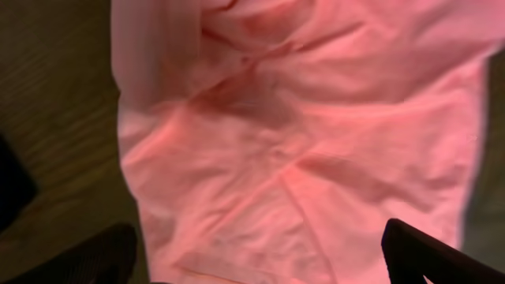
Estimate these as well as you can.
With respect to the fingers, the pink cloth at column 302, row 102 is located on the right.
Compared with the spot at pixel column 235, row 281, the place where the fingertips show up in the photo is higher.
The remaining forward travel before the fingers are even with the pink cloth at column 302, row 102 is 16 centimeters.
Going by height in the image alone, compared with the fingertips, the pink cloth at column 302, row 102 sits higher.
